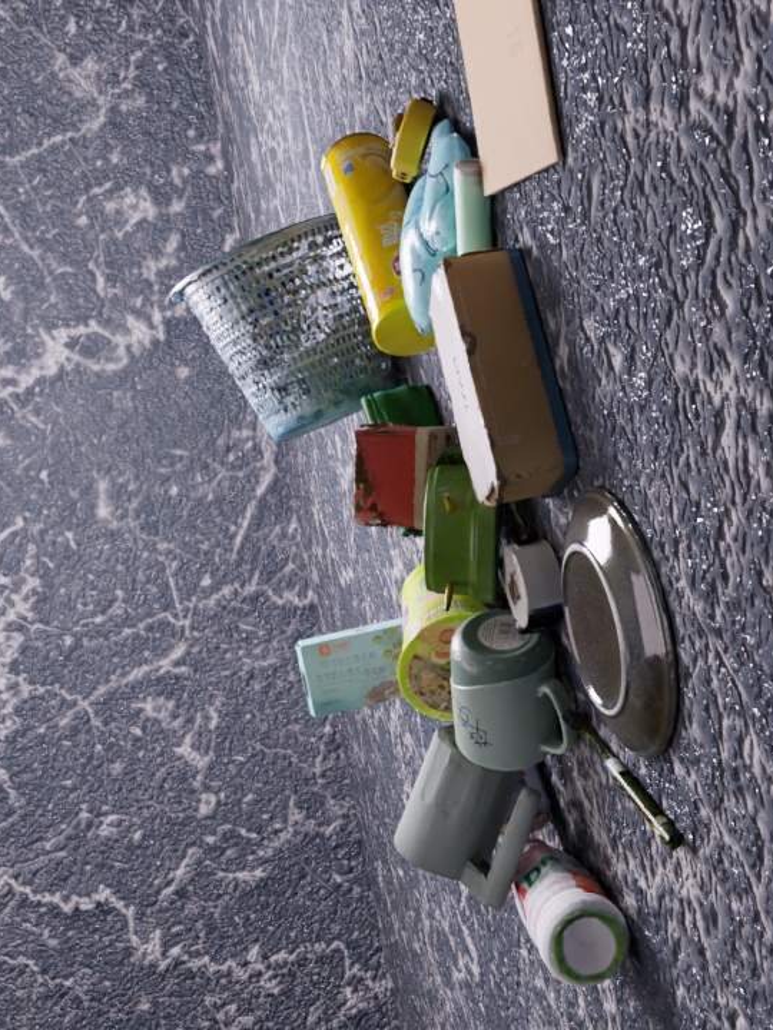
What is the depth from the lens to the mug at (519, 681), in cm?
102.7
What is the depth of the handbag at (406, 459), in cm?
129.4
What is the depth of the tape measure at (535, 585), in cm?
98.5
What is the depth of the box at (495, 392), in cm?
91.3
